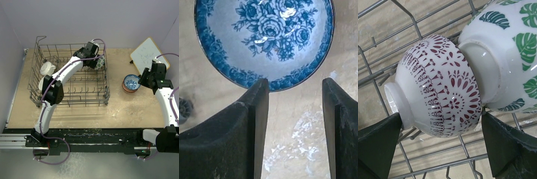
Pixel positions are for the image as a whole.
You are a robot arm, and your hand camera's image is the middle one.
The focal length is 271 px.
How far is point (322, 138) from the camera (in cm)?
33.0
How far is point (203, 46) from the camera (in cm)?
22.8
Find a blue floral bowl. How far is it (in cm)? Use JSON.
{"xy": [264, 18], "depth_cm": 25.9}
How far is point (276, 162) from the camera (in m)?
0.349
